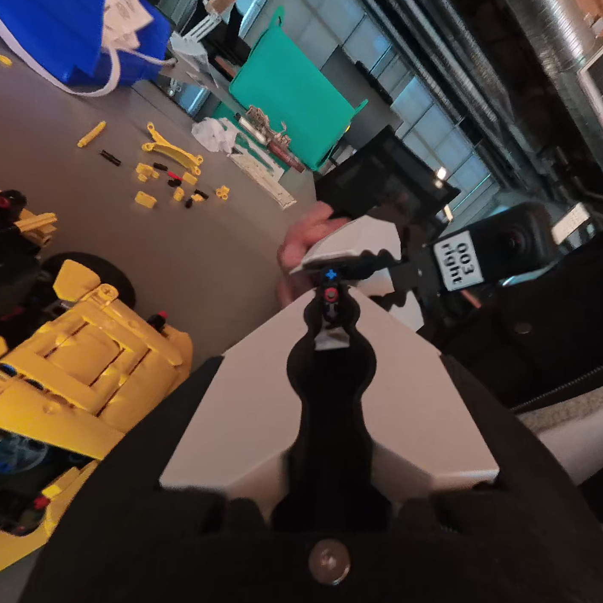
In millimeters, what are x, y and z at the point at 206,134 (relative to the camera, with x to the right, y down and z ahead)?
(-147, -270, 603)

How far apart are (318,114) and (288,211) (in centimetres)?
78.2

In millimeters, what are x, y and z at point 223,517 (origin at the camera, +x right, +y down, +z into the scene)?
(-13, 38, 60)

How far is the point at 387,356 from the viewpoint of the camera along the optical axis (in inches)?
3.64

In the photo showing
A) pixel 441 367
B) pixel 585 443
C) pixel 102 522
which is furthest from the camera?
pixel 585 443

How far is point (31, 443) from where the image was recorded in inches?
4.63

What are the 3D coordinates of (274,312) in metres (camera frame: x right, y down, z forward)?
(-0.023, 0.013, 0.348)

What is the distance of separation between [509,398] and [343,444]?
0.586 feet

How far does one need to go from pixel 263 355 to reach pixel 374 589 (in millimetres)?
61

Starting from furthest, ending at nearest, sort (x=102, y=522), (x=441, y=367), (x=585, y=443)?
(x=585, y=443) > (x=441, y=367) > (x=102, y=522)

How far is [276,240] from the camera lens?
51.1 centimetres

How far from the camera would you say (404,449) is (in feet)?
0.216

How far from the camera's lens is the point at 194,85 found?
0.945m

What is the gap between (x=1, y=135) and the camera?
0.898 feet

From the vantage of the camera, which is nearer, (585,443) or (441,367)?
(441,367)

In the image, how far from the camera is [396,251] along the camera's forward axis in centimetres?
21.0

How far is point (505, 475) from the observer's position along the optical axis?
2.34 inches

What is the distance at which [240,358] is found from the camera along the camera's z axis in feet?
0.314

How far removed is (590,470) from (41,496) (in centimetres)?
31.9

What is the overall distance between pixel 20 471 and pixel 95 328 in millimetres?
52

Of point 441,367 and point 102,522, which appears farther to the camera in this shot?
point 441,367
